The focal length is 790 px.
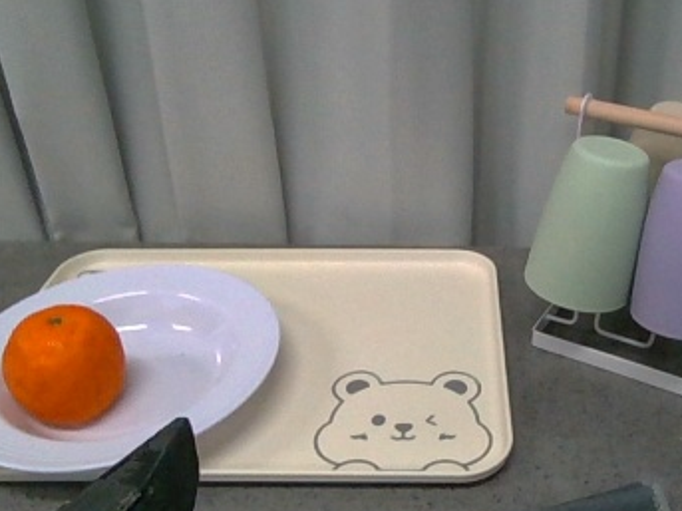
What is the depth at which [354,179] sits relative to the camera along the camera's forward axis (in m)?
0.736

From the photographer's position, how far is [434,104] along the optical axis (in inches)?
27.25

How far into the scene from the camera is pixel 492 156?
2.417 ft

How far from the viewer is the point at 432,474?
0.483 meters

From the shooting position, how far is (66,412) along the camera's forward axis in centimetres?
54.5

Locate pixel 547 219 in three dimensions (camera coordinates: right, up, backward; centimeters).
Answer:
(14.9, 2.6, -55.5)

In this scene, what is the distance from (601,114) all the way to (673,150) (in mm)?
58

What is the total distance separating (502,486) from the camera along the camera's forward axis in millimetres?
488

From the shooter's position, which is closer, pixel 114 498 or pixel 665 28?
pixel 114 498

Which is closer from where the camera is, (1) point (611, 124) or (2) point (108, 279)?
(1) point (611, 124)

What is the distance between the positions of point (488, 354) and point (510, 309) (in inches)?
2.88

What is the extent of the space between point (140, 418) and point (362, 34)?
0.347 m

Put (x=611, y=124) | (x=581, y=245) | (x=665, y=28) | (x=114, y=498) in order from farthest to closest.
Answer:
(x=665, y=28) > (x=611, y=124) > (x=581, y=245) > (x=114, y=498)

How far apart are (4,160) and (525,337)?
0.508 meters

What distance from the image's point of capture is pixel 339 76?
68.6 cm

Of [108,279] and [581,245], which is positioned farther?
[108,279]

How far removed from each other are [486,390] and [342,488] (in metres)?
0.133

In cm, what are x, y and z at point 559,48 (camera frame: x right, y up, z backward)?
(18.7, 17.7, -66.0)

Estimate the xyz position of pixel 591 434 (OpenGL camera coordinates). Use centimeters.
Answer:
(17.1, -12.2, -52.2)

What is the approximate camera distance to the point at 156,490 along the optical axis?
3.53 inches

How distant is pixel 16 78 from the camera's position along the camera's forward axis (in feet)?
2.322

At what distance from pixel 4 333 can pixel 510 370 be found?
37.7 centimetres

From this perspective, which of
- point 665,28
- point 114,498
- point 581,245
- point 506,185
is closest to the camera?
point 114,498
